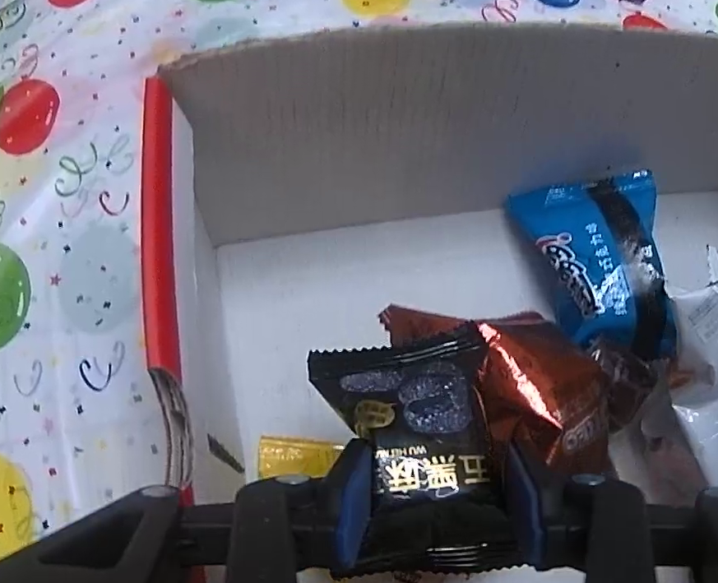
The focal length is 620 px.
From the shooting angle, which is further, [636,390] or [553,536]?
[636,390]

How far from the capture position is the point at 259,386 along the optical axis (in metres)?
0.24

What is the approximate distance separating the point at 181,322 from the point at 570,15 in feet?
1.03

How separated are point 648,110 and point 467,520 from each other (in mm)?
182

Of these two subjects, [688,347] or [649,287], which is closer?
[688,347]

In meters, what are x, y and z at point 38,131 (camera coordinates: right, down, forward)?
(-0.175, -0.086, 0.290)

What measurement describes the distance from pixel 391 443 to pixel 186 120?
0.12 metres

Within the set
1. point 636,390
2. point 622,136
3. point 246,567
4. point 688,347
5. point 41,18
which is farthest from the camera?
point 41,18

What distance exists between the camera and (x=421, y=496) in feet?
0.47

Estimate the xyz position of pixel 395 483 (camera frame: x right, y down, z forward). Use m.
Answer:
(0.008, 0.048, 0.147)

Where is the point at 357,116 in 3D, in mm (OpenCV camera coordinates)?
(-2, -61, 209)

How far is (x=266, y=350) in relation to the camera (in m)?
0.25

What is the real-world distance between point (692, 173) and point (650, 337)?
107 mm

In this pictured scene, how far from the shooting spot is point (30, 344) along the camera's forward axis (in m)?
0.25

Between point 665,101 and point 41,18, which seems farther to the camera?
point 41,18

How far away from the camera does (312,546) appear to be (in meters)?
0.10

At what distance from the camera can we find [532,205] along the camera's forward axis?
0.26 meters

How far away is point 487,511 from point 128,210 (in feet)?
0.70

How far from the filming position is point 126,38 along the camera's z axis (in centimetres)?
31.9

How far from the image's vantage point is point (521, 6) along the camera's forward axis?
1.119 feet

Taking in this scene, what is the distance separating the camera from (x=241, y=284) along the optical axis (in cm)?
26.0

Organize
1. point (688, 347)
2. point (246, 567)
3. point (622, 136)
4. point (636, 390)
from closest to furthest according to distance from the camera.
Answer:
point (246, 567) < point (688, 347) < point (636, 390) < point (622, 136)

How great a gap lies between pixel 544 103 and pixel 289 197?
106mm
